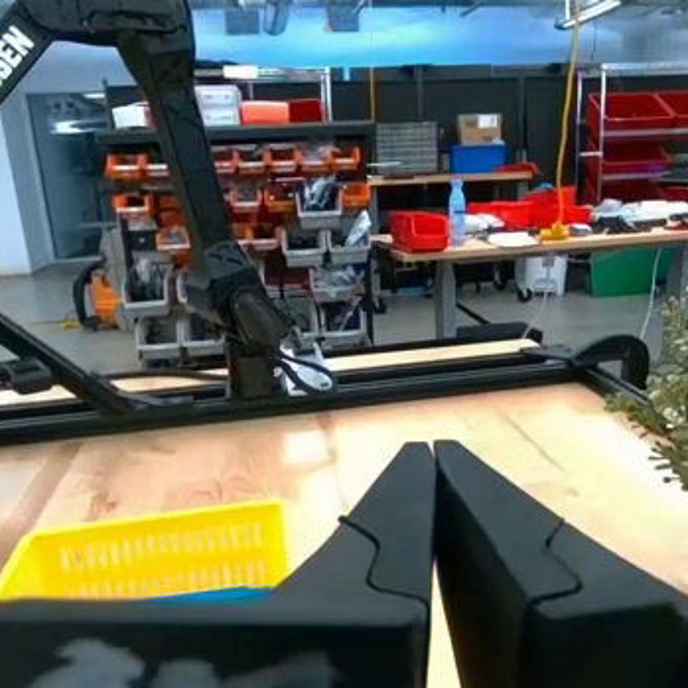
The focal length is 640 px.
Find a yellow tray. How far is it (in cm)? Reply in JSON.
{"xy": [204, 549], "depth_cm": 38.2}
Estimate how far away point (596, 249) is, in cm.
241.8
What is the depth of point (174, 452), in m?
0.597
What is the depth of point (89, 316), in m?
3.817
